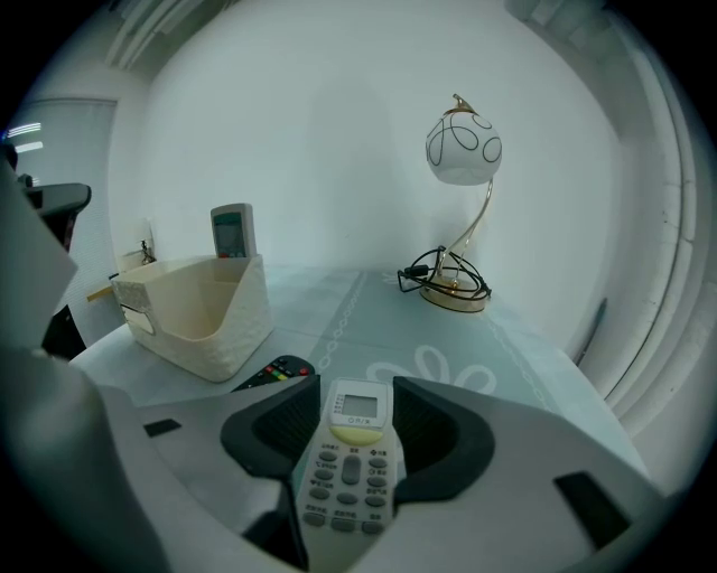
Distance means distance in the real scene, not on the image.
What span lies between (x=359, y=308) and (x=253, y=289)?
173 mm

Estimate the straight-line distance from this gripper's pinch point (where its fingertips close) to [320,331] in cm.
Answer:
12.7

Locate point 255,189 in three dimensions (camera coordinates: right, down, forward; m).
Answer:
(-0.365, -0.366, 0.500)

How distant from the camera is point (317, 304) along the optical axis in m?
0.30

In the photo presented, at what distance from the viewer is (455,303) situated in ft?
0.96

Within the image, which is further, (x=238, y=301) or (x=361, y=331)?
(x=361, y=331)

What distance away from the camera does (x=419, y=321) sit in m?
0.26

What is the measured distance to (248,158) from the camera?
458 mm

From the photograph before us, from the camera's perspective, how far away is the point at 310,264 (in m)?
0.56

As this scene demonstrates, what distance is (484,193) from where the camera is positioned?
37.5cm

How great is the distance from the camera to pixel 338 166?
43.0 centimetres

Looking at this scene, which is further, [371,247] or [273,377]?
[371,247]

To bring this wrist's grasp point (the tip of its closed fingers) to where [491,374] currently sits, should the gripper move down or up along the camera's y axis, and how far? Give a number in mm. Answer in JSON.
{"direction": "down", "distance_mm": 41}

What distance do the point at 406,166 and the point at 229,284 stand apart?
0.50 m

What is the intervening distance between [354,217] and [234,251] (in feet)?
1.25

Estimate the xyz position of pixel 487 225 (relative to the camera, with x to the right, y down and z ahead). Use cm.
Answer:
(37.9, -19.2, 40.4)

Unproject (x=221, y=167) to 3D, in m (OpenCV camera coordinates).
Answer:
(-0.555, -0.506, 0.482)

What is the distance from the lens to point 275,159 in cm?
44.9

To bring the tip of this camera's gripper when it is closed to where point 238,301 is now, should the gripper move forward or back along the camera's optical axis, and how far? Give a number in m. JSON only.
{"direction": "forward", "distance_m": 0.040}

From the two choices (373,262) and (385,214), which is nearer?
(385,214)

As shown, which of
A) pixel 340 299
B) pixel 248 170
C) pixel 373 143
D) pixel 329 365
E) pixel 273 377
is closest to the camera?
pixel 273 377

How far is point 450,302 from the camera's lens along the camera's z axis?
295 mm

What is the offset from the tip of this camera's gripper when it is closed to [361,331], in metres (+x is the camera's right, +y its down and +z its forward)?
(0.012, 0.003, 0.122)

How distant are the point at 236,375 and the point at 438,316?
297 millimetres

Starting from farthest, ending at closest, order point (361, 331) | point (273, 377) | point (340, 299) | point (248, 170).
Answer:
1. point (248, 170)
2. point (340, 299)
3. point (361, 331)
4. point (273, 377)

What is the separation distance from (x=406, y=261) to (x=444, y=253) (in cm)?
21.0

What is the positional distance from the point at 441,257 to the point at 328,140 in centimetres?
47.2
